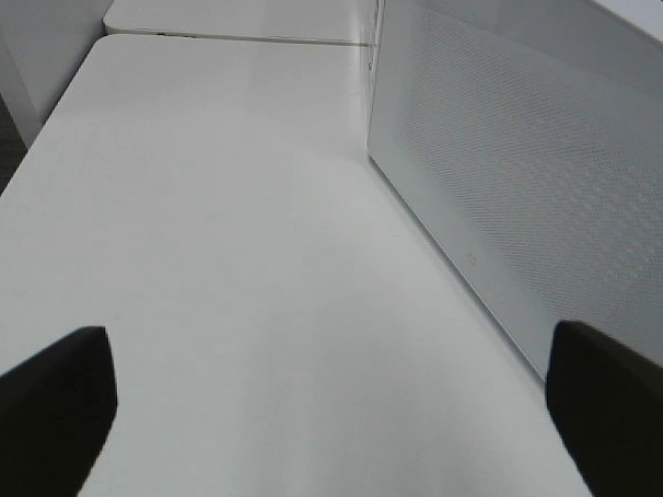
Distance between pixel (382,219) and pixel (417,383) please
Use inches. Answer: 6.1
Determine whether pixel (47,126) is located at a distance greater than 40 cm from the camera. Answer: Yes
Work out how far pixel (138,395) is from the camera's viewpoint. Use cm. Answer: 37.1
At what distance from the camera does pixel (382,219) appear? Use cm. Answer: 47.8
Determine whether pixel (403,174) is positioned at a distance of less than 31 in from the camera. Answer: Yes
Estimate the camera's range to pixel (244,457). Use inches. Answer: 13.6
